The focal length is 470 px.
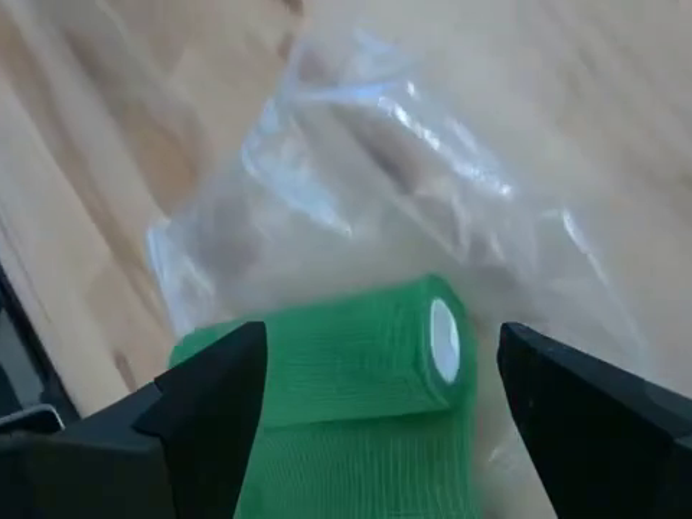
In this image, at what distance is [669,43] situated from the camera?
0.113 meters

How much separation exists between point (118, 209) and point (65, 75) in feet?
0.272

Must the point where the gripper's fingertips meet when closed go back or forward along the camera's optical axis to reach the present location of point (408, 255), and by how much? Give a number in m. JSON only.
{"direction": "forward", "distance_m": 0.044}

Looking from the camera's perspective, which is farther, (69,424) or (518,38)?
(69,424)

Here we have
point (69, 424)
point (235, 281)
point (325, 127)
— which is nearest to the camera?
point (325, 127)

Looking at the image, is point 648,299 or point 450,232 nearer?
point 648,299

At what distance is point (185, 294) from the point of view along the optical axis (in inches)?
8.32

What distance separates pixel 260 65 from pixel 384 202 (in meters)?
0.075

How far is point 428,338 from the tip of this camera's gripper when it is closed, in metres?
0.017

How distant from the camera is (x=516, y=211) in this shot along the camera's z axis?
13.5 centimetres

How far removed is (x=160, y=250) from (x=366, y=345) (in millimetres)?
133

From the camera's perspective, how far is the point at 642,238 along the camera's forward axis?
0.120 metres

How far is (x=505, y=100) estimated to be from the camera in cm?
13.4

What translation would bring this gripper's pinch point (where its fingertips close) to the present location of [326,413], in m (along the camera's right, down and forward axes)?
(-0.015, 0.025, 0.024)

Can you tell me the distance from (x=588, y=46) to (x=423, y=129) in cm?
4.9

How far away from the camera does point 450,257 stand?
146mm

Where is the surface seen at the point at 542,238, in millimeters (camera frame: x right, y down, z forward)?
(56, -6, 132)

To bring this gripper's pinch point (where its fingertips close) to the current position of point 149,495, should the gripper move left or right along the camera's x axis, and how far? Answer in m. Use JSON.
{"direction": "left", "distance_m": 0.033}

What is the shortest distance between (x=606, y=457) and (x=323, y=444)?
86 millimetres

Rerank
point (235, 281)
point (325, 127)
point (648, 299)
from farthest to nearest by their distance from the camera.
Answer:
point (235, 281)
point (325, 127)
point (648, 299)

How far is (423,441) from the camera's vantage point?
0.124m

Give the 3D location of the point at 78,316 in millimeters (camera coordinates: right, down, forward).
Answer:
(-150, 32, 259)

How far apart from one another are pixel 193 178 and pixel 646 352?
6.93 inches

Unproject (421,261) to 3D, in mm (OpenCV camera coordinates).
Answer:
(24, 1, 151)

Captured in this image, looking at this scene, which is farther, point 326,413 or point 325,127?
point 325,127

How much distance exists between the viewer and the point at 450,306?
133 millimetres

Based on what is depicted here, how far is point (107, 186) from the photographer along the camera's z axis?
0.234 metres
